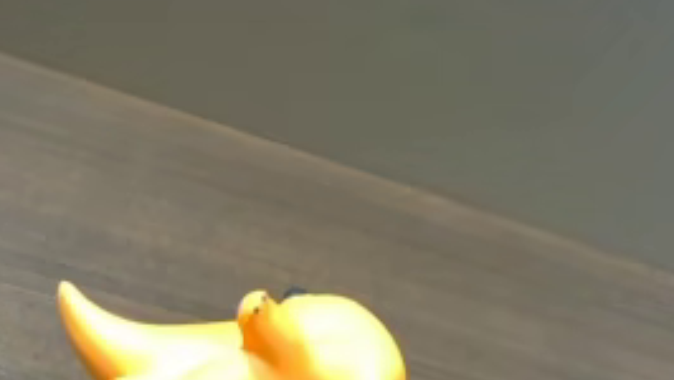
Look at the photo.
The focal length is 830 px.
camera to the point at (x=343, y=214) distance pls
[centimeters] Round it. Looks like 57 cm.
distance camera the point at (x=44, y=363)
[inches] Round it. Roughly 14 in.
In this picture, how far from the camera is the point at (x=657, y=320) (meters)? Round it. Approximately 0.58 m.
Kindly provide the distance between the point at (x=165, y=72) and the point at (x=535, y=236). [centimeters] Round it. I'd say 31 cm.
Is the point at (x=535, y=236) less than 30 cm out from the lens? nope
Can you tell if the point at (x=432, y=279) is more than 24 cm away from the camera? yep
